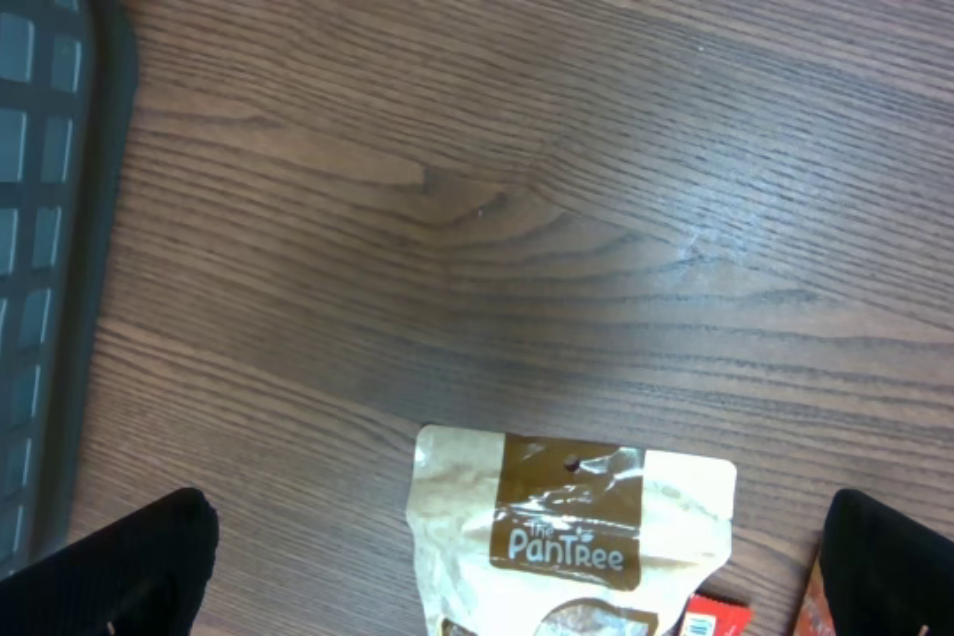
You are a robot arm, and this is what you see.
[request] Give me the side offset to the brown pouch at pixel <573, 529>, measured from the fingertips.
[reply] Right: 30 millimetres
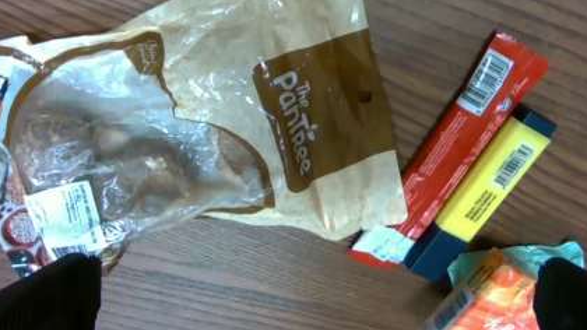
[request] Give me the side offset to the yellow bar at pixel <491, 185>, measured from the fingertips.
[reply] Right: 92 millimetres
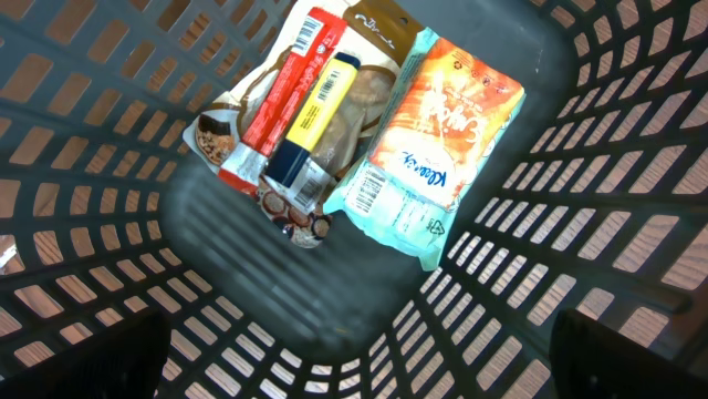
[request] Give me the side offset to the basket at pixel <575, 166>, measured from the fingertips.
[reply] Right: 136 millimetres
